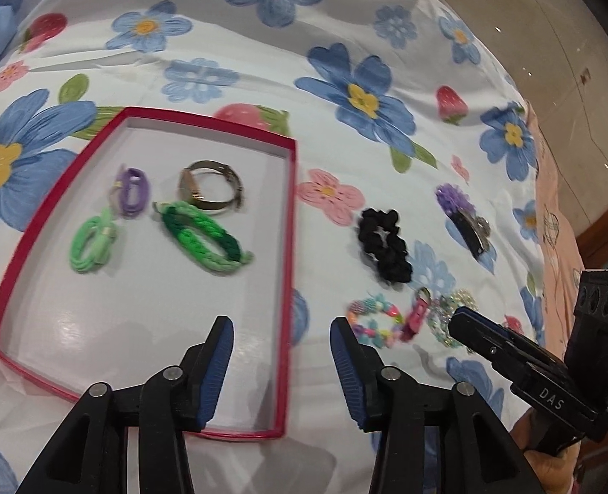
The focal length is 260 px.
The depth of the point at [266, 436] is 0.121 m.
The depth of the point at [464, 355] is 0.252 m.
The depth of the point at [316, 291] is 0.218 m.
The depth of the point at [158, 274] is 0.173 m.
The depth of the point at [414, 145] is 0.485 m.
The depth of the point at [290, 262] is 0.193 m.
